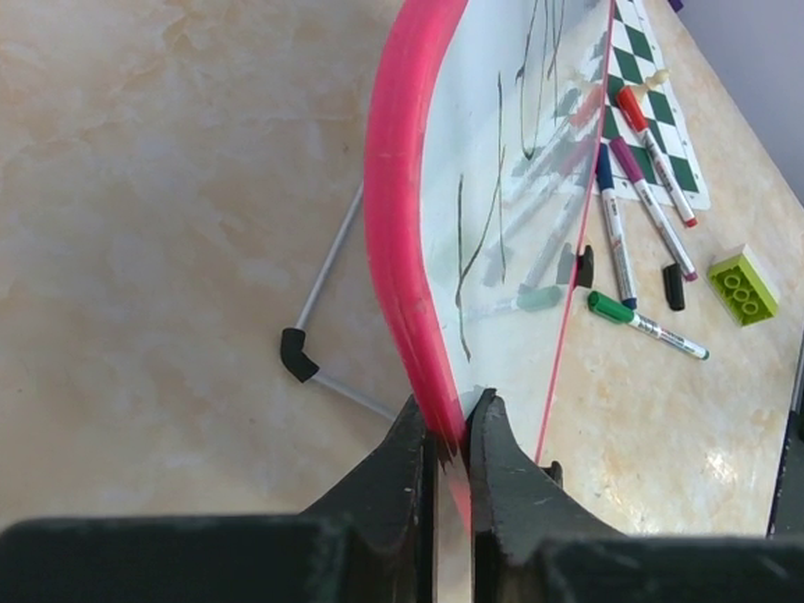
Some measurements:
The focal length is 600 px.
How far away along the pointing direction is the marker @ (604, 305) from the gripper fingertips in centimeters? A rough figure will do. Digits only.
21
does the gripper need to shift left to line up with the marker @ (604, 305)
no
